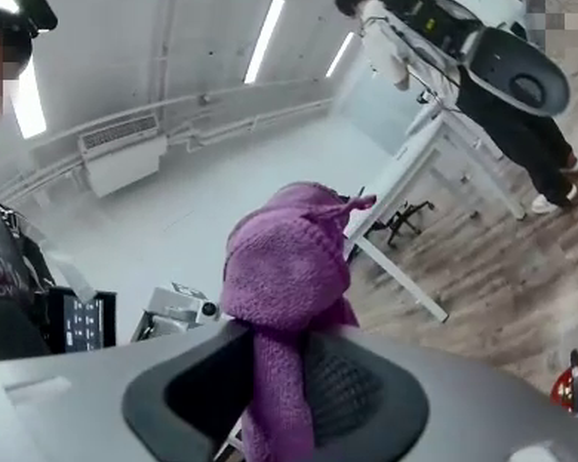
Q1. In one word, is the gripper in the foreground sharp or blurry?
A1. Blurry

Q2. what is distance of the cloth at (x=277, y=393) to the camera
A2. Around 9.4 cm

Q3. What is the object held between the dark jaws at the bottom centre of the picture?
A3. It is a purple cloth.

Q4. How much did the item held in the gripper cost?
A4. The photo can't show what it cost, so I can't tell.

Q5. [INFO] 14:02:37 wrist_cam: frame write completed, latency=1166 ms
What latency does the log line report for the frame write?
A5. The log line reports a latency of 1166 ms.

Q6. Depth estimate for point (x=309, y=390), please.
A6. Around 9.6 cm

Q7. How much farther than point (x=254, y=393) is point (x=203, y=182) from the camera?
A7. Around 288.0 cm

